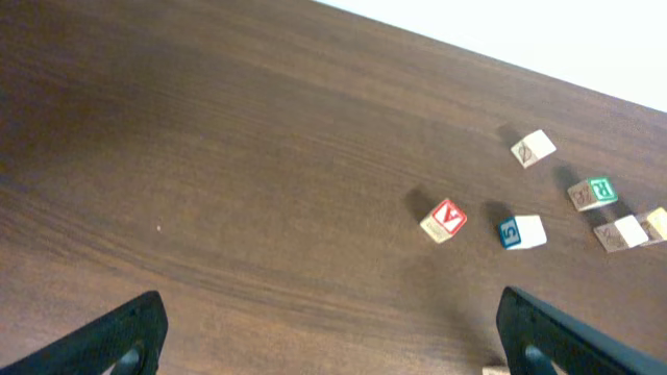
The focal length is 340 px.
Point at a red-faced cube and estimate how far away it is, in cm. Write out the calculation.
Location: (443, 222)
Endpoints: (430, 235), (457, 207)
Apparent size = sqrt((457 - 430)**2 + (235 - 207)**2) = 39 px
Physical size ~ 4.1 cm
Depth = focal length * physical size / apparent size = 340 * 4.1 / 39 = 35.7 cm
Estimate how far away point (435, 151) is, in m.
0.420
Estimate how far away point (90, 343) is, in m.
0.067
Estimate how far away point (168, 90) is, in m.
0.394
